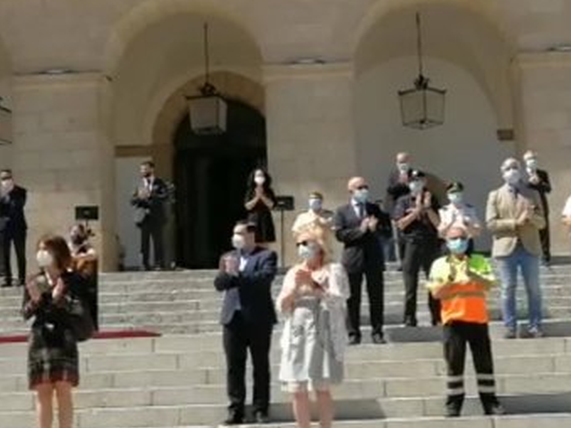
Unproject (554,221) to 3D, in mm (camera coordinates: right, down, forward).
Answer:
(4451, 125, 18134)

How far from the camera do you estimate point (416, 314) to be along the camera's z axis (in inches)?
537

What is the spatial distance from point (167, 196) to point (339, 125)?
343 cm

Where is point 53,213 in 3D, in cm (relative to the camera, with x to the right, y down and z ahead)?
(-391, -1, 1869)

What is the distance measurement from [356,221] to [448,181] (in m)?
10.9

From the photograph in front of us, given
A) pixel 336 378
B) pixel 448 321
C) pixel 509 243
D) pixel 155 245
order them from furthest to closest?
1. pixel 155 245
2. pixel 509 243
3. pixel 448 321
4. pixel 336 378

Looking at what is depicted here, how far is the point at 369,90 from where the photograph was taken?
23.2 meters

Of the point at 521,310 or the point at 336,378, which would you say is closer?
the point at 336,378

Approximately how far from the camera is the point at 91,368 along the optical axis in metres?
11.7

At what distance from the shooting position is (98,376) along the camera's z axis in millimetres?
11328

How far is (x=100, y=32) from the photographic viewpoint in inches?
746

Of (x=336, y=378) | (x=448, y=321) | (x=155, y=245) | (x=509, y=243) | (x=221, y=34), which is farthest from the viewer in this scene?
(x=221, y=34)

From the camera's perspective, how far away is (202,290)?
15.6m

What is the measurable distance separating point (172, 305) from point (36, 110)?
540 centimetres

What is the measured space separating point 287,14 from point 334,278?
11197 mm

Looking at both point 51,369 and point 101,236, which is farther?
point 101,236

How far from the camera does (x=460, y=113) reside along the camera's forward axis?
23.2 m

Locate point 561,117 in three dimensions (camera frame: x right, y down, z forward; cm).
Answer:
(464, -163, 1845)

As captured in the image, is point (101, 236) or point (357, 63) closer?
point (101, 236)

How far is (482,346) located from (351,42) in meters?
10.00

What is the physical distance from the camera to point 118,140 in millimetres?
22706

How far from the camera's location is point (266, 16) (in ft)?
62.1

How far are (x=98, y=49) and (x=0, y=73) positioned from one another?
4.73m
